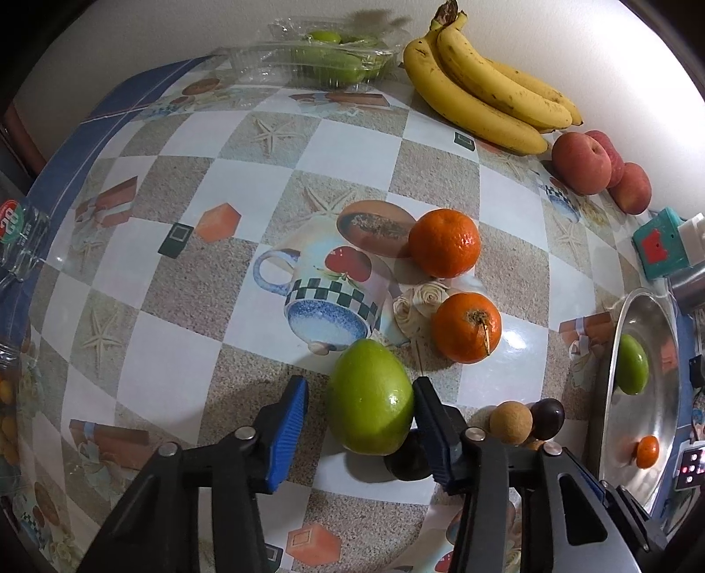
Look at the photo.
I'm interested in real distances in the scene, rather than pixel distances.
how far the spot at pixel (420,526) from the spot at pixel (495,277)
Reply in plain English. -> Measured point to point, the spot at pixel (420,526) and the spot at pixel (495,277) are 164 millimeters apart.
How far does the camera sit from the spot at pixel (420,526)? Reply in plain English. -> The spot at pixel (420,526) has a depth from the camera of 116 millimeters.
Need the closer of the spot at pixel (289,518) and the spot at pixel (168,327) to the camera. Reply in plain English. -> For the spot at pixel (289,518) versus the spot at pixel (168,327), closer to the camera is the spot at pixel (289,518).
